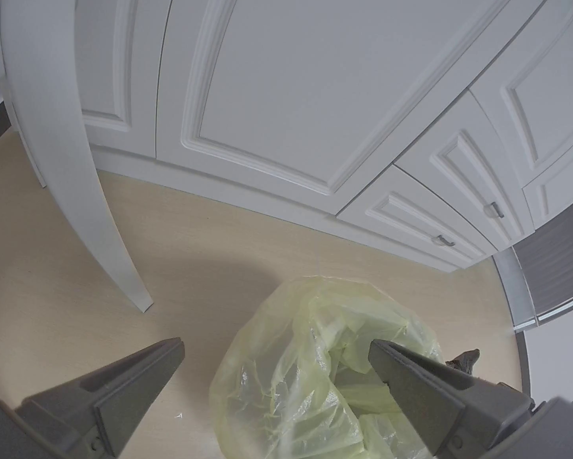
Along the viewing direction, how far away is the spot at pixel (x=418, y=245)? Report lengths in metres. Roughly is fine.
about 0.59 metres
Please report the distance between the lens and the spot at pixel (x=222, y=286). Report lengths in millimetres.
about 362 millimetres
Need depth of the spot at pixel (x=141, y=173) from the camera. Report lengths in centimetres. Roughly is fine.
about 37 centimetres
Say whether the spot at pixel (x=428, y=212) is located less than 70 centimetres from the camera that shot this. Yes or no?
yes
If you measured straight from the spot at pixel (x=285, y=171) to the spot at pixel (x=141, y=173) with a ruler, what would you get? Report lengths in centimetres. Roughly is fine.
about 30 centimetres
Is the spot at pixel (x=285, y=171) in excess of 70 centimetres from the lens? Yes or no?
no
